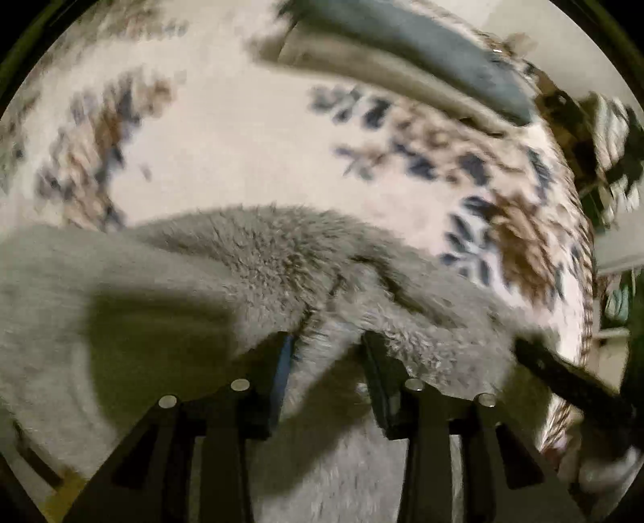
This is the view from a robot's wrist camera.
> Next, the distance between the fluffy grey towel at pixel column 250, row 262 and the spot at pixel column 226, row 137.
Roughly 0.103 m
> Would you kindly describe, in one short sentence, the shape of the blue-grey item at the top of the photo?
It is a long, flat shape with a rounded end.
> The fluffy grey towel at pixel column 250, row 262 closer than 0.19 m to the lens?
Yes
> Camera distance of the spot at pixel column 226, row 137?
Roughly 0.154 m
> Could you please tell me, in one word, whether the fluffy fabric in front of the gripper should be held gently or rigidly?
Gently
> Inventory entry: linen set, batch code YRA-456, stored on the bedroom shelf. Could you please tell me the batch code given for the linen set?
The batch code is YRA-456.
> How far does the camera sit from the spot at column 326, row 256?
Roughly 0.145 m
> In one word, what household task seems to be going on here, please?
Folding
